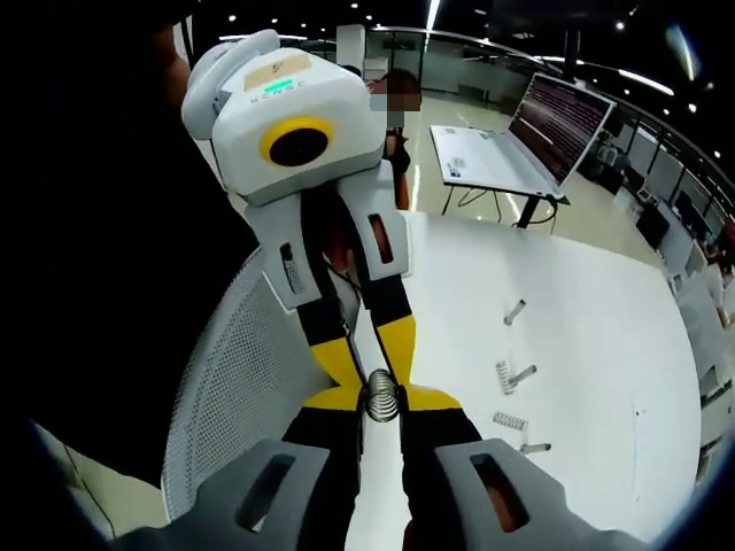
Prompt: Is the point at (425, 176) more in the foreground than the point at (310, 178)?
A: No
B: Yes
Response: A: No

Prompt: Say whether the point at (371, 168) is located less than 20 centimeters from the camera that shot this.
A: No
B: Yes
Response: B: Yes

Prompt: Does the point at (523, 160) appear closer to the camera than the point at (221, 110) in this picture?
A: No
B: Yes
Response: A: No

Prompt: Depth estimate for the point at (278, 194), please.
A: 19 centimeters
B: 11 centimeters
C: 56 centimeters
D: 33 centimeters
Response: B: 11 centimeters

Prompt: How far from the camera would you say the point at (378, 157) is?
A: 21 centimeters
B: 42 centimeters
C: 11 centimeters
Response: C: 11 centimeters

